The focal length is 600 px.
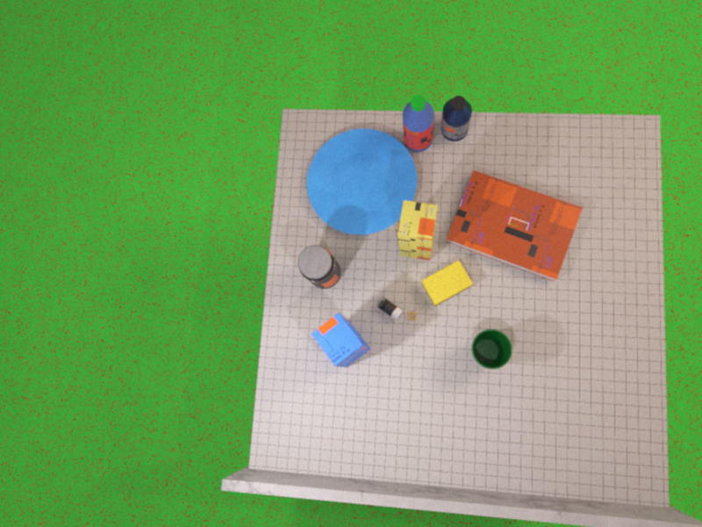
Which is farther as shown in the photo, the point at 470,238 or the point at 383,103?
the point at 383,103

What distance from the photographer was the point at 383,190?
1.357 m

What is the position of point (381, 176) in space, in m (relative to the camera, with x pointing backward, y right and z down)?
(-1.363, 0.069, -0.199)

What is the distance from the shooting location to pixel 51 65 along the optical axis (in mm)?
2476

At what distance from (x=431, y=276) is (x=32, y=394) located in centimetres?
172.2

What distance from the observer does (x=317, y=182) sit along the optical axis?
136.9 centimetres

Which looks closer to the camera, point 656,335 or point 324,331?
point 324,331

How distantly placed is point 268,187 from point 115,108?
733mm

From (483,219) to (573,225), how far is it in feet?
0.616

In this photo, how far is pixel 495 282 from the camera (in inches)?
50.98

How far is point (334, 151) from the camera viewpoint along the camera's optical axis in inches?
54.29

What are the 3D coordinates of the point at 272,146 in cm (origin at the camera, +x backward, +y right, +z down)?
(-230.0, -30.3, -45.1)

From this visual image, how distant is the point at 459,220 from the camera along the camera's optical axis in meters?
1.302

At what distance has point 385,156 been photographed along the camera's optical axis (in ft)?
4.488

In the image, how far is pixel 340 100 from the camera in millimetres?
2303

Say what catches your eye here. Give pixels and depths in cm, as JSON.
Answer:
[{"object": "sponge", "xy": [447, 283], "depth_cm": 127.0}, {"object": "box", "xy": [417, 229], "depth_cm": 112.1}, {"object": "jar", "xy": [319, 267], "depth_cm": 119.8}, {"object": "bottle", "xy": [418, 124], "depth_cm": 122.9}]

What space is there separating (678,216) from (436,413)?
135.4cm

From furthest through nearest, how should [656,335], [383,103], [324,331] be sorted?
[383,103], [656,335], [324,331]
